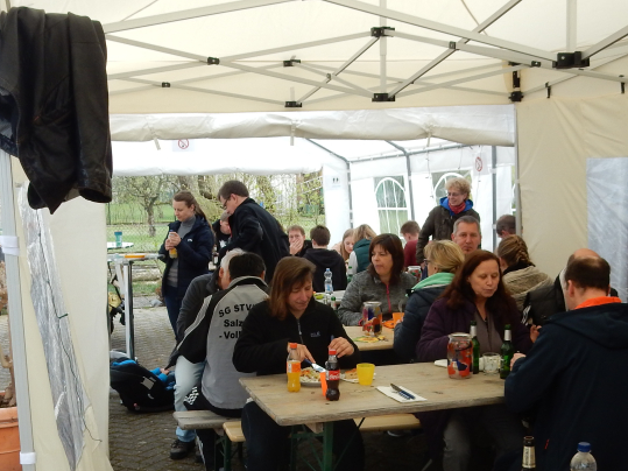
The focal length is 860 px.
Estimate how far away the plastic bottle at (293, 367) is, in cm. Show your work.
Edge pixels: (294, 342), (294, 391)
Physical size ≈ 21.7 cm
Apparent size = 391 − 342 = 49 px
Distance = focal length × physical size / apparent size = 860 × 21.7 / 49 = 380.9 cm
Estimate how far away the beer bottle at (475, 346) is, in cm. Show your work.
Edge pixels: (473, 320), (476, 373)
Physical size ≈ 25.5 cm
Apparent size = √((476 − 473)² + (373 − 320)²) = 53 px
Distance = focal length × physical size / apparent size = 860 × 25.5 / 53 = 413.8 cm
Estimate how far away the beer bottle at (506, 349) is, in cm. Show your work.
Edge pixels: (509, 325), (504, 379)
Physical size ≈ 25.3 cm
Apparent size = √((509 − 504)² + (379 − 325)²) = 54 px
Distance = focal length × physical size / apparent size = 860 × 25.3 / 54 = 402.9 cm
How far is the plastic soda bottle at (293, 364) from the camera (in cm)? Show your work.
Edge pixels: (293, 342), (293, 391)
Physical size ≈ 21.7 cm
Apparent size = 391 − 342 = 49 px
Distance = focal length × physical size / apparent size = 860 × 21.7 / 49 = 380.9 cm
